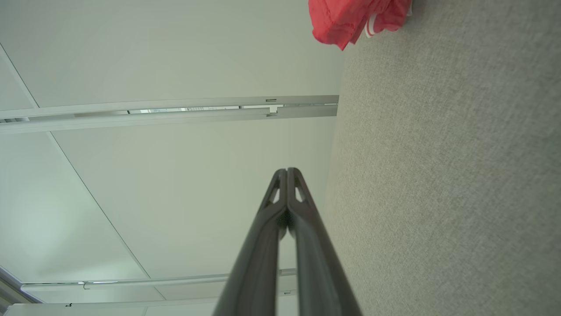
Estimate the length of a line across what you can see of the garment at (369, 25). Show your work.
Physical span ≈ 7.5 cm
Edge pixels: (312, 25), (402, 25)
Apparent span = 402 - 312 = 90 px
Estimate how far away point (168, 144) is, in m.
0.70
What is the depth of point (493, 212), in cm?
12.2
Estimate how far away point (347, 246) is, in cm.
36.2
